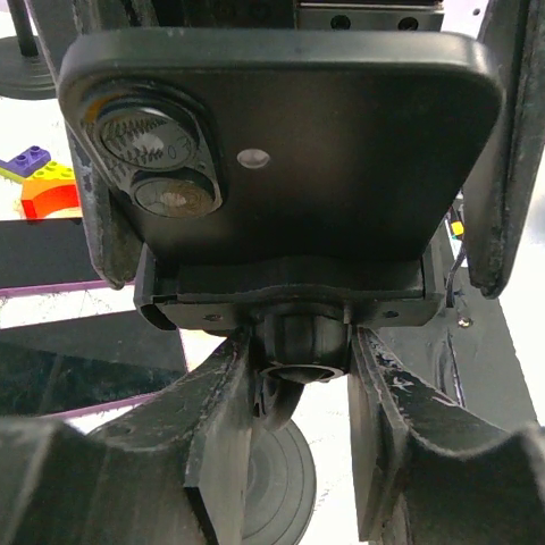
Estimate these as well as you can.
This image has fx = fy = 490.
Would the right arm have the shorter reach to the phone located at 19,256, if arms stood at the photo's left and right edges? no
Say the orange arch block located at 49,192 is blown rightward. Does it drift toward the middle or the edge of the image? the middle
